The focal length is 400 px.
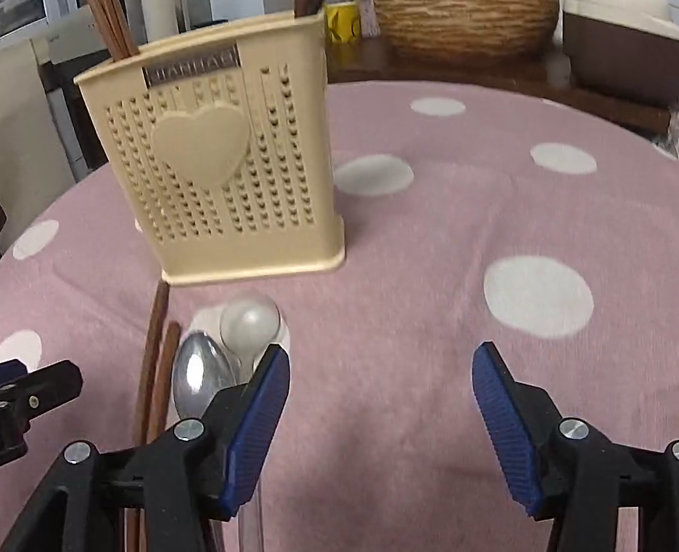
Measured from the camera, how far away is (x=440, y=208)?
299 mm

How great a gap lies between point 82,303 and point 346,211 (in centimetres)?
22.4

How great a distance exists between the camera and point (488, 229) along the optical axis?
0.27 meters

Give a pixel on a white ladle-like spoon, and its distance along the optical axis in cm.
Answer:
(249,324), 23.4 cm

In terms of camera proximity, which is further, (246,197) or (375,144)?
(375,144)

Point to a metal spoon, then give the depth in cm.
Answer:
(197, 373), 19.2 cm

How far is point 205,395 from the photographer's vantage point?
0.19m

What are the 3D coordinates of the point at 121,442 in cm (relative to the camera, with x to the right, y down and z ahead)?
(-11.9, 9.1, 18.1)

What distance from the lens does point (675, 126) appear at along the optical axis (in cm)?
44.3

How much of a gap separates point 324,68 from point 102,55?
725 millimetres

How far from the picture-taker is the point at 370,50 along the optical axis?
0.79 metres

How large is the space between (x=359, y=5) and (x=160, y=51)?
0.91 m

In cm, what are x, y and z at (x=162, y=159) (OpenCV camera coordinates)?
(-10.1, -6.3, 20.4)

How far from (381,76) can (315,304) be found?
0.55 metres

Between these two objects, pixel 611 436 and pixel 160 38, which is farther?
pixel 160 38

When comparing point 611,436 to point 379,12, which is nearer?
point 611,436

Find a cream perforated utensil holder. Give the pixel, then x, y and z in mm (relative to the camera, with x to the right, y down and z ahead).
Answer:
(223,180), at (-66, -53, 216)

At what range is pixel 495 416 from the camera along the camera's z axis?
0.10 meters

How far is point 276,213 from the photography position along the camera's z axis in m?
0.23

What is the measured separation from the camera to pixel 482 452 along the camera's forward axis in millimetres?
159
